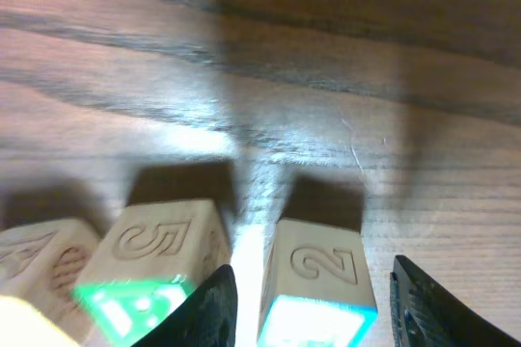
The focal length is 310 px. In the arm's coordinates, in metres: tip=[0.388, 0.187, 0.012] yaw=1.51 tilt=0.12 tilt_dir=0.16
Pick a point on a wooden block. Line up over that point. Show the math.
Wooden block: pixel (318, 309)
Going straight down, the gripper lands at: (305, 287)
Gap right in the image ≈ 0.003 m
Gap up in the image ≈ 0.004 m
Image right, in the arm's axes = (cos(yaw), sin(yaw)) = (cos(1.51), sin(1.51)) = (0.061, 0.998)
Image up, in the arm's axes = (-sin(yaw), cos(yaw)) = (-0.998, 0.061)
Move = gap right * image right + gap up * image up = 0.003 * (0.061, 0.998) + 0.004 * (-0.998, 0.061) = (-0.004, 0.003) m
Goal = tip + move = (0.388, 0.187) + (-0.004, 0.003) = (0.384, 0.190) m
Length of the move = sqrt((-0.004)^2 + 0.003^2) = 0.005 m
Lined up before moving (within 0.02 m)? 0.005 < 0.02, so yes
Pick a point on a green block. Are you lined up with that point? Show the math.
Green block: pixel (127, 306)
Going straight down, the gripper lands at: (305, 287)
Gap right in the image ≈ -0.046 m
Gap up in the image ≈ 0.008 m, ignoring height (the point only appears below the landing spot because of the viewpoint)
Image right, in the arm's axes = (cos(yaw), sin(yaw)) = (cos(1.51), sin(1.51)) = (0.061, 0.998)
Image up, in the arm's axes = (-sin(yaw), cos(yaw)) = (-0.998, 0.061)
Move = gap right * image right + gap up * image up = -0.046 * (0.061, 0.998) + 0.008 * (-0.998, 0.061) = (-0.011, -0.045) m
Goal = tip + move = (0.388, 0.187) + (-0.011, -0.045) = (0.377, 0.142) m
Length of the move = sqrt((-0.011)^2 + (-0.045)^2) = 0.046 m
Lined up (within 0.02 m)? 0.046 >= 0.02, so no
